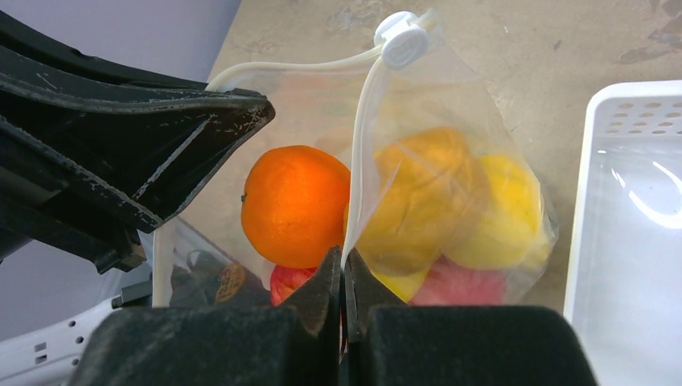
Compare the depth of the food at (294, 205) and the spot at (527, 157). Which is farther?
spot at (527, 157)
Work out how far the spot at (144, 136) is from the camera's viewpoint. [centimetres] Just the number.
14.4
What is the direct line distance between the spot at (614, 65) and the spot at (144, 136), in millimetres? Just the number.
376
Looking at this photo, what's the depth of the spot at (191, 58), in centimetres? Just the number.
56.2
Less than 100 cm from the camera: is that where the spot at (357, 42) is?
Yes
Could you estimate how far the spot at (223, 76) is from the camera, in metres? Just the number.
0.169
